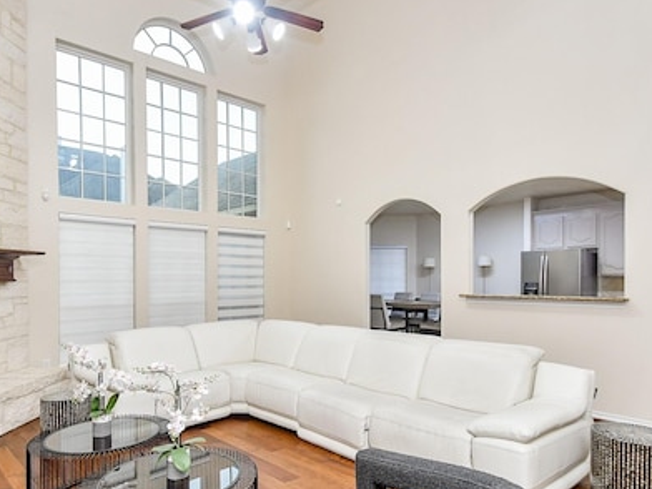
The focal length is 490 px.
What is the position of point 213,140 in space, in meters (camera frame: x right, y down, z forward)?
(-1.50, -1.37, 6.61)

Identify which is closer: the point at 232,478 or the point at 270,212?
the point at 232,478

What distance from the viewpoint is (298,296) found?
7.26 m

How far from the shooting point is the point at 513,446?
2.54 meters

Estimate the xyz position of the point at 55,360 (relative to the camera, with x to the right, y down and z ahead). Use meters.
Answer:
(-2.84, 1.22, 5.07)

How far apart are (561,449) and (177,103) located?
573 centimetres

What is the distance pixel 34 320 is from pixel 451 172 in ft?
15.2

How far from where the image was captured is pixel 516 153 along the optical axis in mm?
4902

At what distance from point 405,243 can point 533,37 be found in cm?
584

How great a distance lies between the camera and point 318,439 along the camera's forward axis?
11.9 ft

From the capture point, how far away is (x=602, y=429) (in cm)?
264

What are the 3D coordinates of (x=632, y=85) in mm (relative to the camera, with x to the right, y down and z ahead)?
(2588, -1330, 4207)

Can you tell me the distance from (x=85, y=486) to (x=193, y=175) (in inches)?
189

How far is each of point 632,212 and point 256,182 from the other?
481cm

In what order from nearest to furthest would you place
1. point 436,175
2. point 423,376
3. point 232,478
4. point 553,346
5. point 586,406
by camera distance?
point 232,478 < point 586,406 < point 423,376 < point 553,346 < point 436,175

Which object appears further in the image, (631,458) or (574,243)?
(574,243)

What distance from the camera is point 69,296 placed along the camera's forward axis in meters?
5.27

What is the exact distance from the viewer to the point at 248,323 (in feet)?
17.3

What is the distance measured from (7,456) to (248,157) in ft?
15.8

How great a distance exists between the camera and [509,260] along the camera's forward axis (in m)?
8.45

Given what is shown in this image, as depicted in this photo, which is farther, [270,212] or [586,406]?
[270,212]

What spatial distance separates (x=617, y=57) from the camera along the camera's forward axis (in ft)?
14.1

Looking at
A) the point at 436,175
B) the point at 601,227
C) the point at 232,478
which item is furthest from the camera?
the point at 601,227
